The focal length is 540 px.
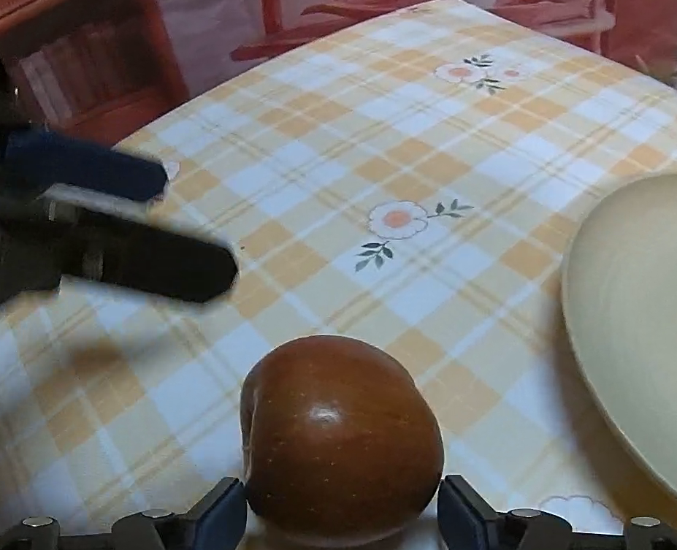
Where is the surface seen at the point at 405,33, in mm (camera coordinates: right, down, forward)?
(59, -222, 461)

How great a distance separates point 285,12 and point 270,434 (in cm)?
56.7

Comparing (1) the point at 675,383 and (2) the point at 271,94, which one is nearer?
(1) the point at 675,383

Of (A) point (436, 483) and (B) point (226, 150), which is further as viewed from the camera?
(B) point (226, 150)

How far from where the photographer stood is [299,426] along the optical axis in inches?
4.71

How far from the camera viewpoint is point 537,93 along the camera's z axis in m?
0.355

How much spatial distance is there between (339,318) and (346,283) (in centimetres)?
2.1

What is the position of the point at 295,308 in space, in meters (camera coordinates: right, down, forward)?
(-0.019, 0.015, 0.245)

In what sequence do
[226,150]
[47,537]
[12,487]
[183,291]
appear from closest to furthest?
[47,537] < [183,291] < [12,487] < [226,150]

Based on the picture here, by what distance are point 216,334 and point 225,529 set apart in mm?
139

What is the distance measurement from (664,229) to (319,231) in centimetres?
17.4

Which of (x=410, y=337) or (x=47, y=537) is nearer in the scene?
(x=47, y=537)

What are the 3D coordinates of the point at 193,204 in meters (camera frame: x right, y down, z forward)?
(-0.086, -0.043, 0.315)

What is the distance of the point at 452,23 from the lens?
0.474 m

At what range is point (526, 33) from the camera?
1.466 feet

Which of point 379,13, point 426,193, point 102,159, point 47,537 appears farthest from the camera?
point 379,13

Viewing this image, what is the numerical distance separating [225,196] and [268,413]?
0.213 meters

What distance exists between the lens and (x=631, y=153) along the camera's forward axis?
0.975 ft

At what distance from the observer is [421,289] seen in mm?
241

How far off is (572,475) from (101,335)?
223 millimetres

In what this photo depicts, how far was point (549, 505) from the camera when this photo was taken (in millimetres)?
164

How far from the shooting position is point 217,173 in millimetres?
335

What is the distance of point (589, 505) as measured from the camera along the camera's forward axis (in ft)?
0.526
